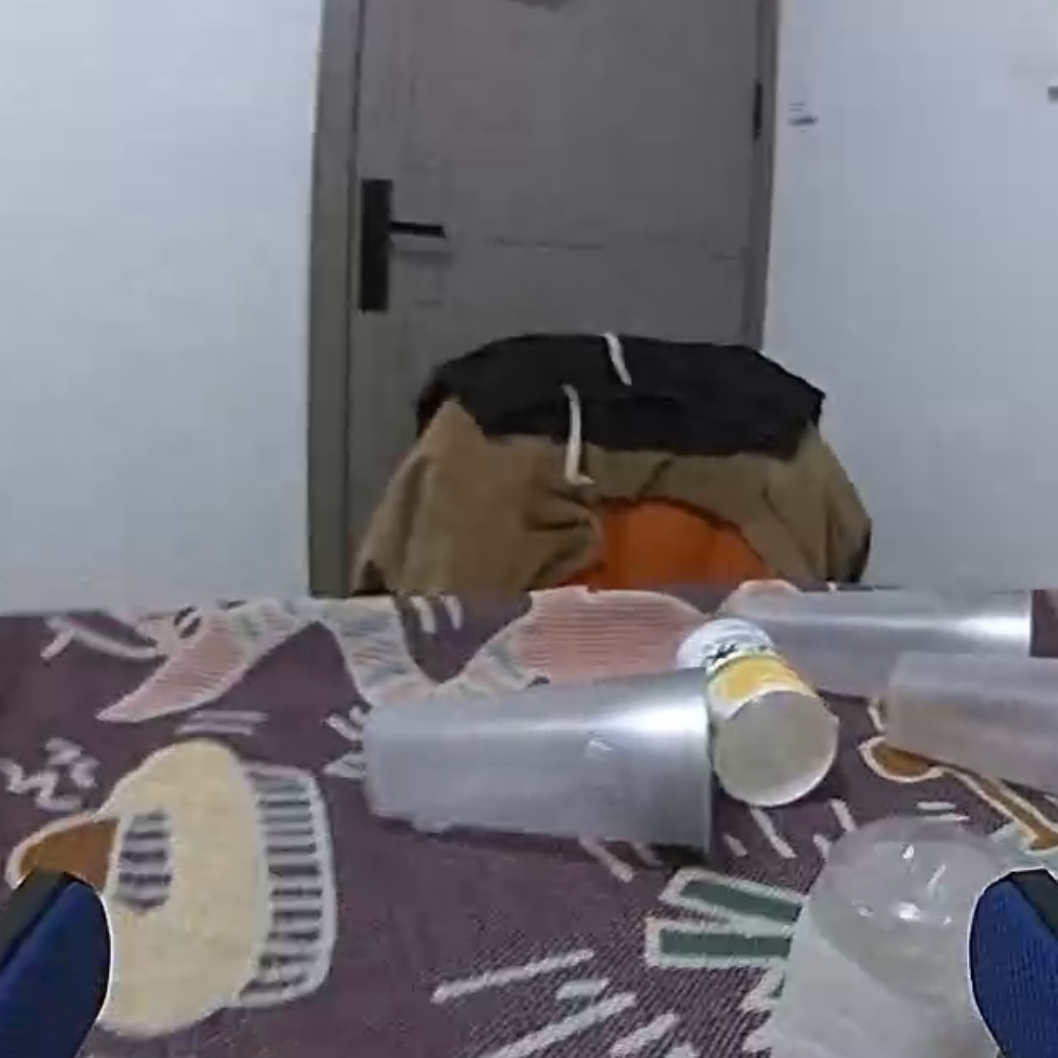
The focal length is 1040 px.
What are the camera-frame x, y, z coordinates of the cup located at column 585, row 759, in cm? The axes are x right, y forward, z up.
(2.2, 42.8, -7.8)
